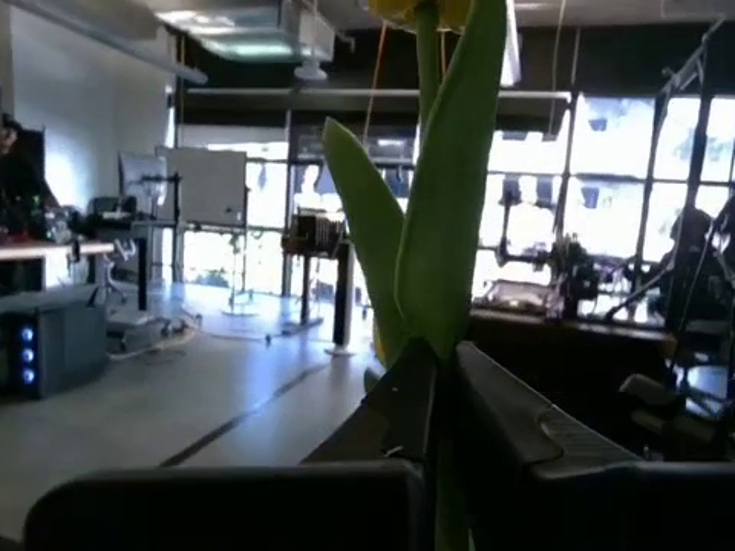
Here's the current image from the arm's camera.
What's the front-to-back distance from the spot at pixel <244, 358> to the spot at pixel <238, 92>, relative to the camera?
1.13 m

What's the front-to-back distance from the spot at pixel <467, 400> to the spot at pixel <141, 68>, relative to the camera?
4.45 m

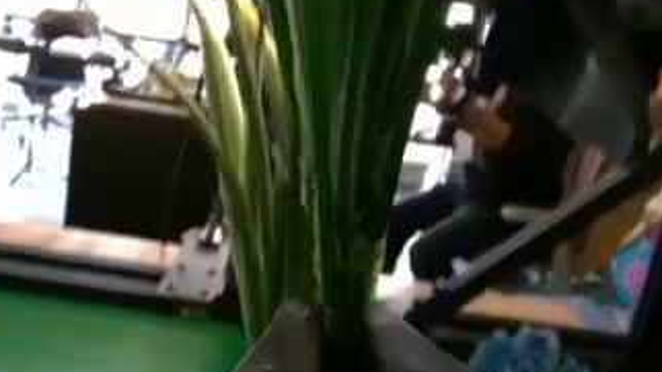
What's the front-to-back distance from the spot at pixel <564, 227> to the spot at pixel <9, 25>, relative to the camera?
2.88 m

